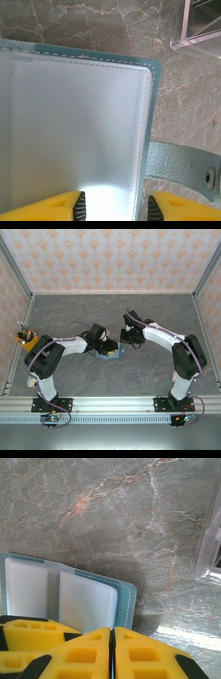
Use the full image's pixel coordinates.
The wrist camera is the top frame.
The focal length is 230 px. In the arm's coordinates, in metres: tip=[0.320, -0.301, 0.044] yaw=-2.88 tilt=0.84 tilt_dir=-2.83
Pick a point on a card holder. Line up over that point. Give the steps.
Card holder: pixel (63, 144)
Going straight down, the gripper lands at: (106, 194)
Gap right in the image ≈ -0.012 m
Gap up in the image ≈ 0.026 m
Image right, in the arm's axes = (cos(yaw), sin(yaw)) = (cos(-2.88), sin(-2.88)) = (-0.966, -0.259)
Image up, in the arm's axes = (-sin(yaw), cos(yaw)) = (0.259, -0.966)
Move = gap right · image right + gap up · image up = -0.012 · (-0.966, -0.259) + 0.026 · (0.259, -0.966) = (0.018, -0.022) m
Target = tip + move = (0.320, -0.301) + (0.018, -0.022) = (0.338, -0.323) m
Distance to move = √(0.018² + (-0.022)²) = 0.028 m
Lined up before moving (within 0.02 m)? 0.028 ≥ 0.02, so no
